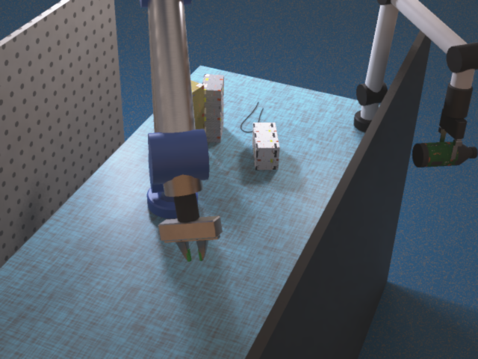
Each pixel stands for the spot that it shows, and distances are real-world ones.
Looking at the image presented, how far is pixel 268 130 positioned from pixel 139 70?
2.06 m

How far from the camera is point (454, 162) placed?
77.14 inches

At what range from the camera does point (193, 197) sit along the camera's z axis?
151.3 centimetres

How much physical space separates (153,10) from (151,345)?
0.70 metres

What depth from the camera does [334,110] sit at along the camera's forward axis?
2.42 m

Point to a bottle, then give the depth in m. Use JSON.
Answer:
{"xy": [441, 154], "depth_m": 1.939}

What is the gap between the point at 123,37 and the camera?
4.41 meters

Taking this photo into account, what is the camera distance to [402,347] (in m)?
2.59

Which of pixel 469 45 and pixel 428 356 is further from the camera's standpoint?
pixel 428 356

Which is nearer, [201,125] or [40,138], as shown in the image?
[201,125]

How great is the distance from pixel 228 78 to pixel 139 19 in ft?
7.21

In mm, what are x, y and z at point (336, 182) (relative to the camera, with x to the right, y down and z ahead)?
(263, 9, 2111)

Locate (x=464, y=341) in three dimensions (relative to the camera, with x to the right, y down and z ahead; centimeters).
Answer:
(75.7, 54.2, 262.0)

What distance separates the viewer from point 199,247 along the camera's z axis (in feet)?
5.03

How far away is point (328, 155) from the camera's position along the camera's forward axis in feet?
7.28

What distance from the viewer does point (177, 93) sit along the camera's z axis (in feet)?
5.03

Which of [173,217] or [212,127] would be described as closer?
[173,217]

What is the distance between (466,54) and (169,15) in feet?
2.32
